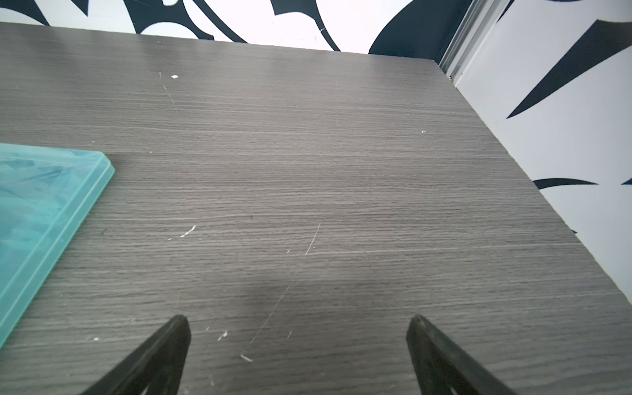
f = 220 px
* **forward distance from fingertips along the tool axis to the light-blue plastic ruler-set tray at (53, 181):** 0.10 meters
* **end effector line-up move for the light-blue plastic ruler-set tray:** left: 0.20 meters, then up: 0.02 meters
